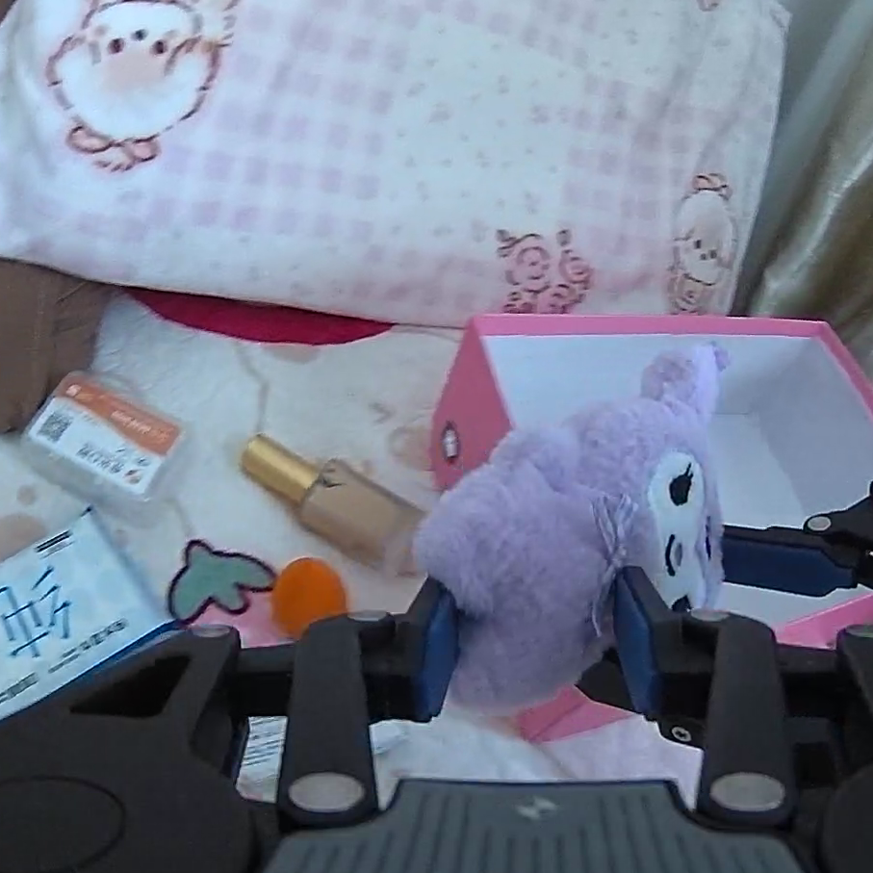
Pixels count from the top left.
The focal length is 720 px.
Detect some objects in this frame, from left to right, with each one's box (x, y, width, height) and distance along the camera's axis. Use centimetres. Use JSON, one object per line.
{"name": "clear plastic container", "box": [21, 372, 166, 153], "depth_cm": 33.9}
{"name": "foundation bottle", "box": [241, 435, 183, 140], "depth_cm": 38.7}
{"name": "orange ball", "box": [270, 557, 78, 83], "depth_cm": 33.1}

